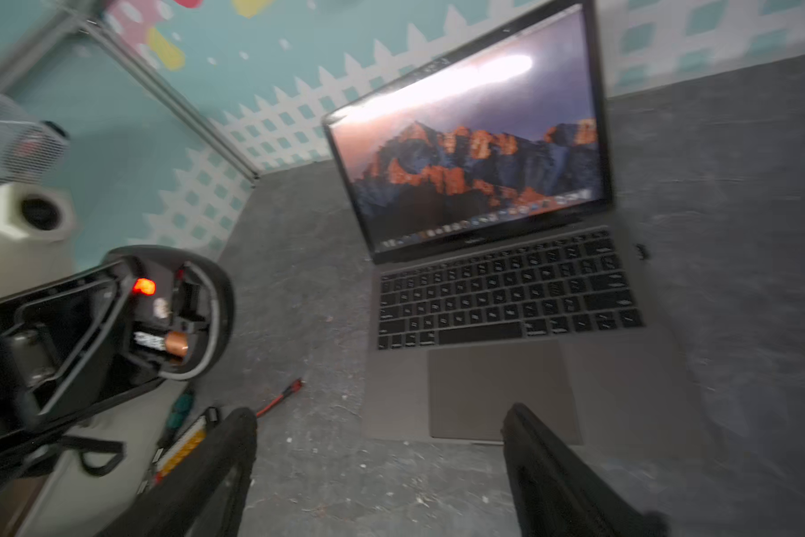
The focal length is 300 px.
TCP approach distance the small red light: 7.5 cm
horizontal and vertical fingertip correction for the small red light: 12.7 cm left, 0.4 cm up
